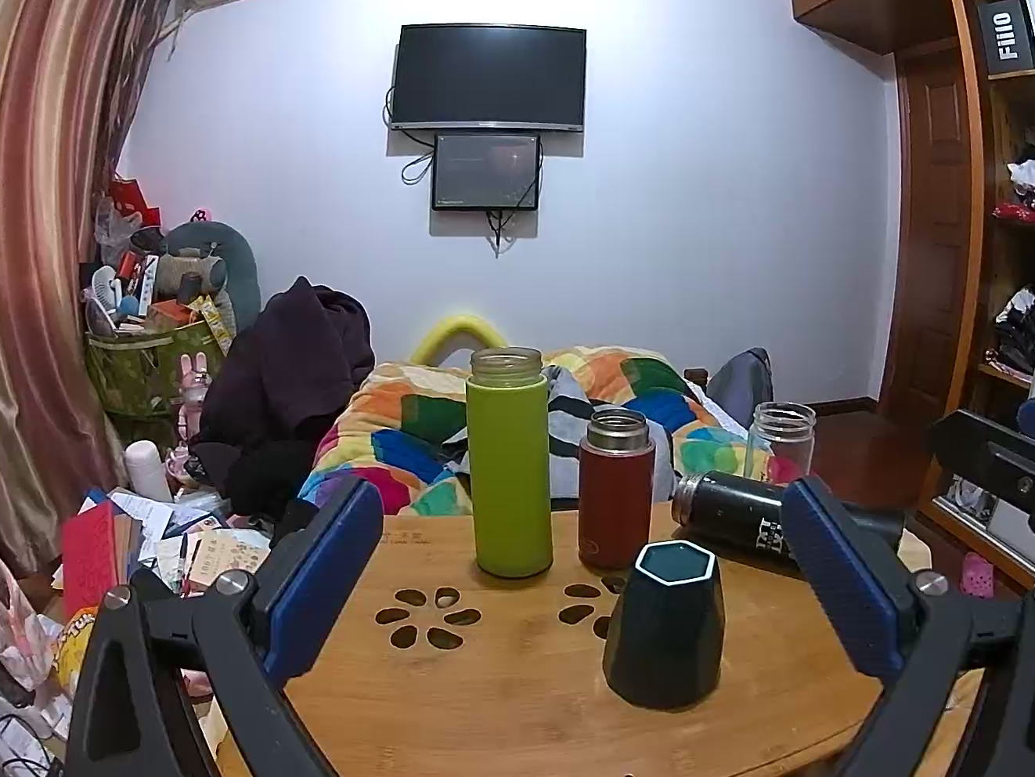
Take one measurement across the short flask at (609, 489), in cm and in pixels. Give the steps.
True size ~ 5.8 cm
Edge pixels: (579, 489), (652, 491)
Size in pixels = sqrt((652 - 579)**2 + (491 - 489)**2) = 73 px
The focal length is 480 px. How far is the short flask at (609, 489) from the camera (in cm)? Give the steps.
Distance = focal length * true size / size in pixels = 480 * 5.8 / 73 = 38.1 cm
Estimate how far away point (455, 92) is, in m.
1.590
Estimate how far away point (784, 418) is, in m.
0.423
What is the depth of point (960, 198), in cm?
170.9
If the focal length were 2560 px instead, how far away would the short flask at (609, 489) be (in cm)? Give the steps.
Distance = focal length * true size / size in pixels = 2560 * 5.8 / 73 = 203.4 cm
